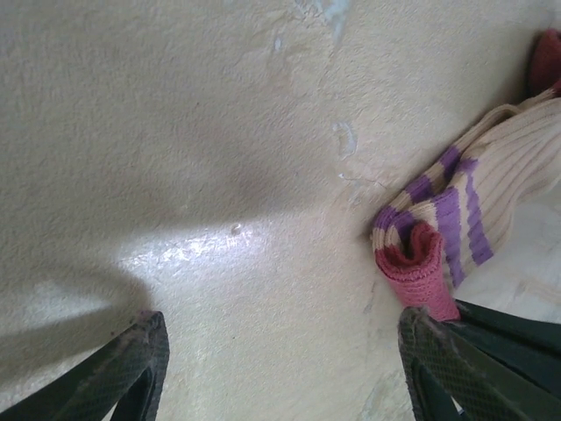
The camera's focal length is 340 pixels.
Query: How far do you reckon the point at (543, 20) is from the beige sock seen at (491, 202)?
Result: 0.089 meters
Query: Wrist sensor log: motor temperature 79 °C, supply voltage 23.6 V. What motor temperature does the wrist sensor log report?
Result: The reported motor temperature is 79 °C.
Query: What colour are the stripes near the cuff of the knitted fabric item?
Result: The stripes are purple.
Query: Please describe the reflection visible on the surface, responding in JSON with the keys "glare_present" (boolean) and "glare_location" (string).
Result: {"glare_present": true, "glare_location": "left of centre"}
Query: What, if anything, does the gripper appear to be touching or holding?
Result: The right-hand finger of the gripper appears to be touching the red part of a knitted fabric item.
